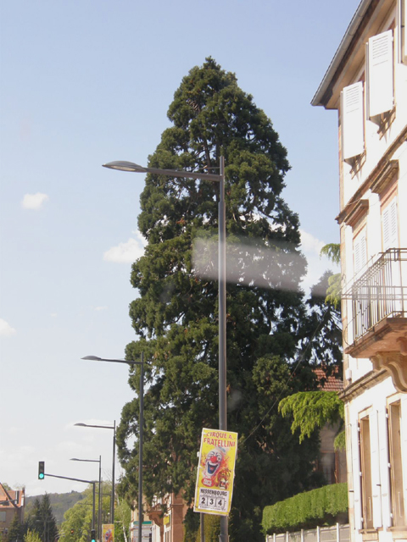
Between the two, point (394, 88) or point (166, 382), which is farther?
point (166, 382)

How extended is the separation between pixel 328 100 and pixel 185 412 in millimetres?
18931

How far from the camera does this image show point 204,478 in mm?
15578

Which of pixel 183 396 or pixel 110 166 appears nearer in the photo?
pixel 110 166

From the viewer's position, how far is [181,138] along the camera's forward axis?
44438 mm

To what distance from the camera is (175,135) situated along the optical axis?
44.3m

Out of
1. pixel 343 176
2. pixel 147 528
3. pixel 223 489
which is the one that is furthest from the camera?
pixel 147 528

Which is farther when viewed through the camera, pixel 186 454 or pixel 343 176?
pixel 186 454

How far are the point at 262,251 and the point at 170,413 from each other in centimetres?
854

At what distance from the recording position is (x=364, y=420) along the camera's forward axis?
19.5 m

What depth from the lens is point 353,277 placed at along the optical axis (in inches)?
729

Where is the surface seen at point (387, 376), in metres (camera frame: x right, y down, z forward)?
(3.59, 2.06, 17.36)

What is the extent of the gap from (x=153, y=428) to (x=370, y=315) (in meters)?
24.7

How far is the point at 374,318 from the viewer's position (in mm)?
15000

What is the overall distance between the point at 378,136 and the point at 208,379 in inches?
821

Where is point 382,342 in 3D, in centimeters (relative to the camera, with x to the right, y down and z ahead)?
(276, 110, 1367)

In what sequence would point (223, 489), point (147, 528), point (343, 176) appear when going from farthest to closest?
point (147, 528), point (343, 176), point (223, 489)

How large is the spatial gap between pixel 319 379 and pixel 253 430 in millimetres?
4951

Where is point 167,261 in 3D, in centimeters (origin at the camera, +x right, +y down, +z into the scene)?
(-165, -45, 4062)

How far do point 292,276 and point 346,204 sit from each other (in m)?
20.4

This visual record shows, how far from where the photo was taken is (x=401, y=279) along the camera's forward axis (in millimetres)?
14156

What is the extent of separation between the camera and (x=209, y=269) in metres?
39.9

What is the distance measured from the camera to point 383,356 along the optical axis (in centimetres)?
1445
